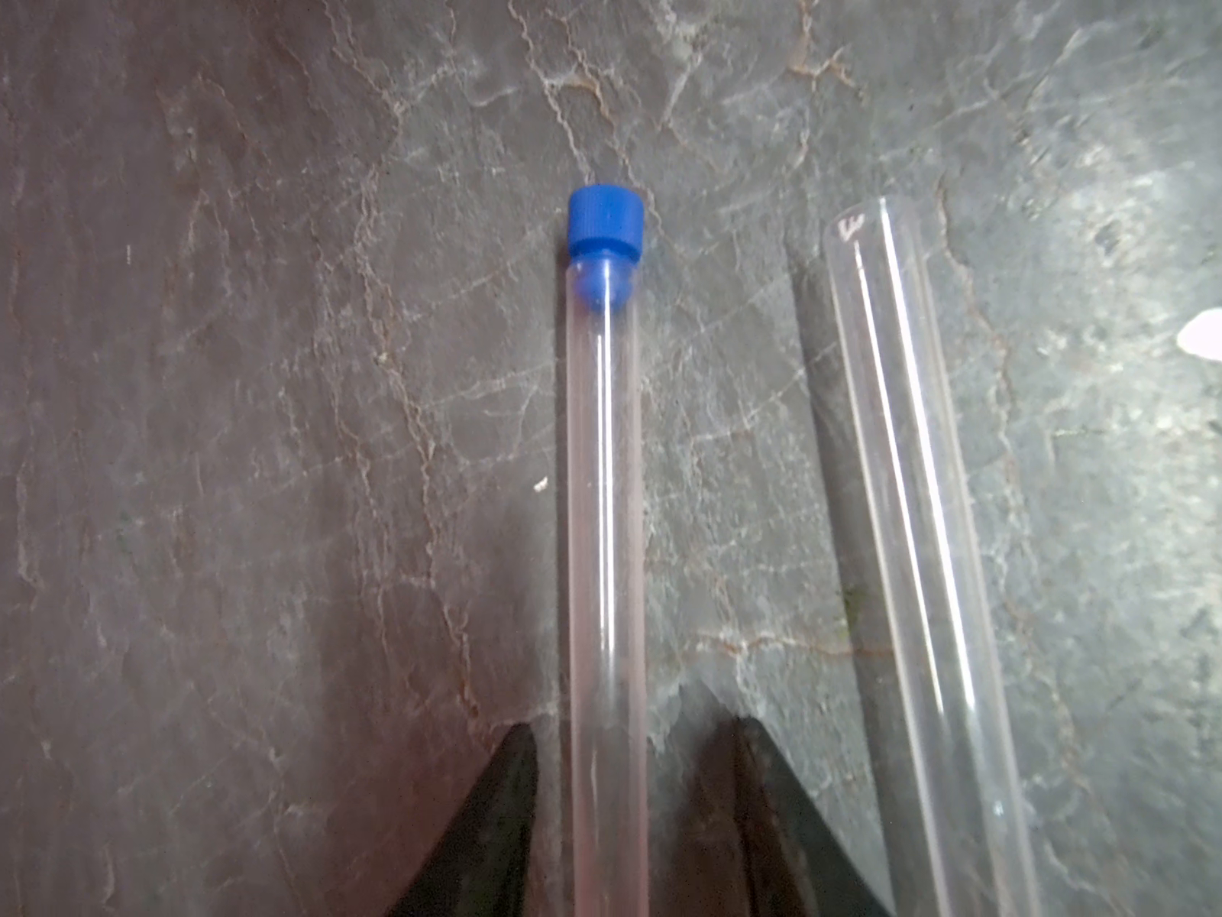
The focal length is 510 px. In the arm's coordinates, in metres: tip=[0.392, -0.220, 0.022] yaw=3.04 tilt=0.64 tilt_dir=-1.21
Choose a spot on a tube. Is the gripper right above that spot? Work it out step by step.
Tube: pixel (927, 555)
Going straight down, the gripper lands at: (652, 726)
Gap right in the picture ≈ 0.052 m
Gap up in the picture ≈ 0.032 m
Picture right, in the arm's axes = (cos(yaw), sin(yaw)) = (cos(3.04), sin(3.04)) = (-0.995, 0.101)
Picture up, in the arm's axes = (-sin(yaw), cos(yaw)) = (-0.101, -0.995)
Move = gap right · picture right + gap up · picture up = 0.052 · (-0.995, 0.101) + 0.032 · (-0.101, -0.995) = (-0.055, -0.027) m
Target = tip + move = (0.392, -0.220) + (-0.055, -0.027) = (0.337, -0.247) m
Distance to move = √((-0.055)² + (-0.027)²) = 0.061 m
Lined up (within 0.02 m)? 0.061 ≥ 0.02, so no
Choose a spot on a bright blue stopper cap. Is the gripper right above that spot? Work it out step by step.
Bright blue stopper cap: pixel (606, 208)
Going straight down, the gripper lands at: (652, 726)
Gap right in the picture ≈ -0.004 m
Gap up in the picture ≈ 0.096 m
Picture right, in the arm's axes = (cos(yaw), sin(yaw)) = (cos(3.04), sin(3.04)) = (-0.995, 0.101)
Picture up, in the arm's axes = (-sin(yaw), cos(yaw)) = (-0.101, -0.995)
Move = gap right · picture right + gap up · picture up = -0.004 · (-0.995, 0.101) + 0.096 · (-0.101, -0.995) = (-0.006, -0.096) m
Target = tip + move = (0.392, -0.220) + (-0.006, -0.096) = (0.386, -0.316) m
Distance to move = √((-0.006)² + (-0.096)²) = 0.096 m
Lined up (within 0.02 m)? 0.096 ≥ 0.02, so no
